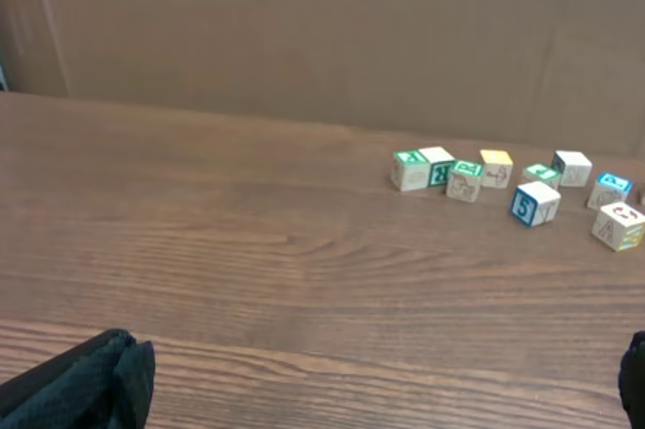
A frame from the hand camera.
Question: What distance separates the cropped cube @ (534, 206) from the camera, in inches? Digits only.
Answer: 17.2

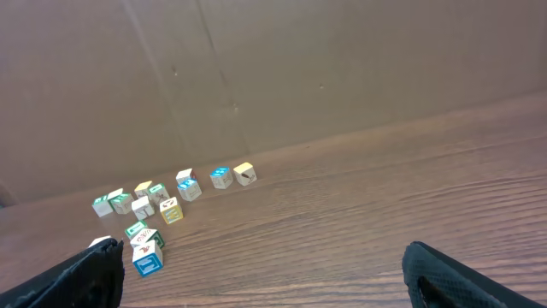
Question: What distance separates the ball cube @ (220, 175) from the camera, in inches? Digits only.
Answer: 20.7

